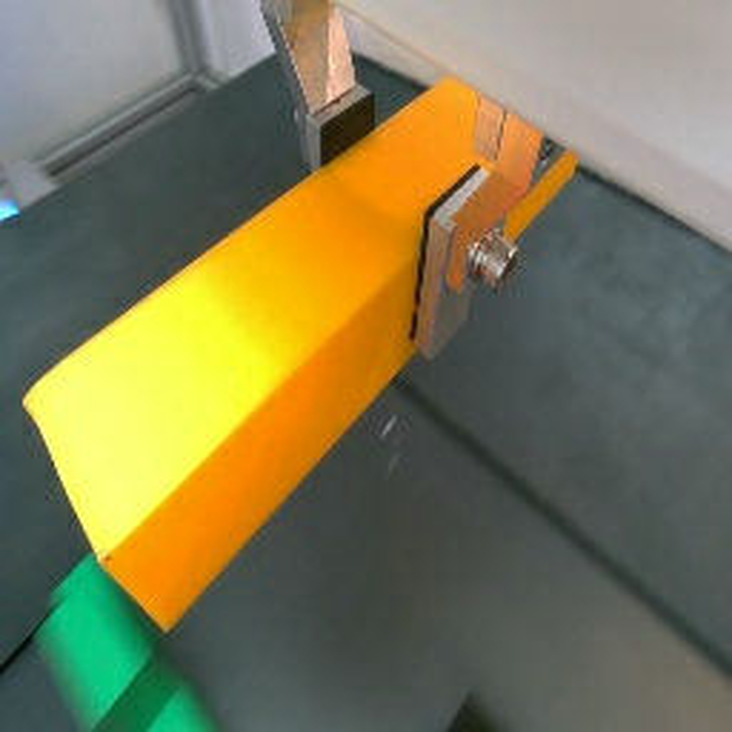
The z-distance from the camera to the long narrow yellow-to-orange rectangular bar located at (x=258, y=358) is 10.8 centimeters.
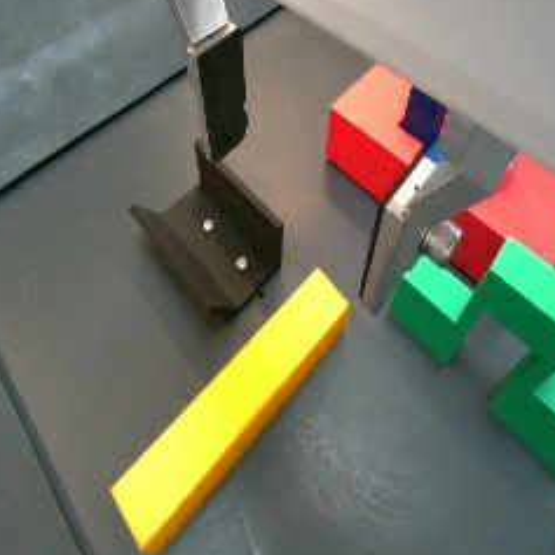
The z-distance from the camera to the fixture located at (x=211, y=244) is 36.3 centimeters.
